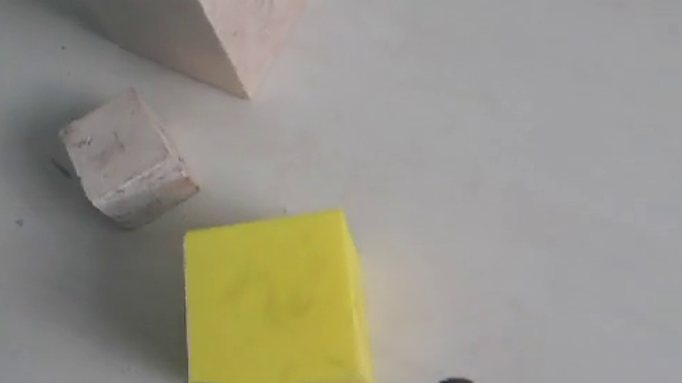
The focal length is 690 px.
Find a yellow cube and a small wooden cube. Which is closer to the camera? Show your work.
Yellow cube: pixel (274, 286), depth ~ 24.1 cm
Small wooden cube: pixel (129, 165), depth ~ 29.1 cm
Depths: 24.1 < 29.1
Closer to the camera: yellow cube
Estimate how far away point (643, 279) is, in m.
0.284
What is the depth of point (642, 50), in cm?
31.2
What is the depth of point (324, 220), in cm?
24.6
